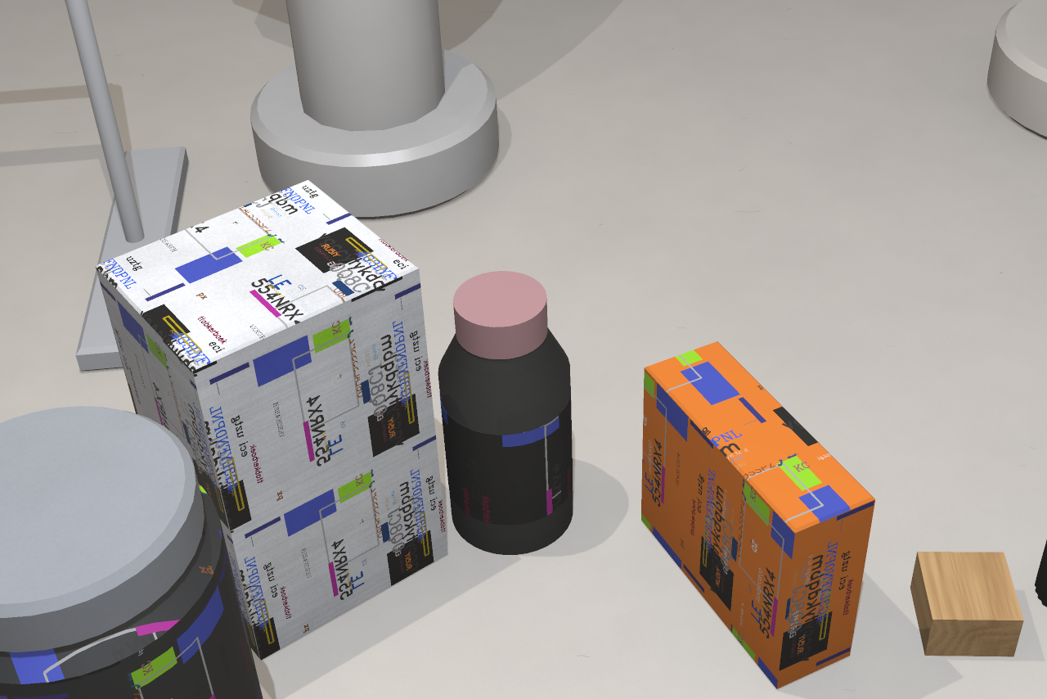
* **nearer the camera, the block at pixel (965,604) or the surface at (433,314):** block at pixel (965,604)
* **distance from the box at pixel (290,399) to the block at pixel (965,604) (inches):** 9
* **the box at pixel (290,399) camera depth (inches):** 17
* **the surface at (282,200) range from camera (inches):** 18
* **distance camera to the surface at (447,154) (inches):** 26
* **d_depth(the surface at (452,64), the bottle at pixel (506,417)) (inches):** 10
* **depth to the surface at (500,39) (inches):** 32
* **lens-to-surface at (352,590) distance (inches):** 19
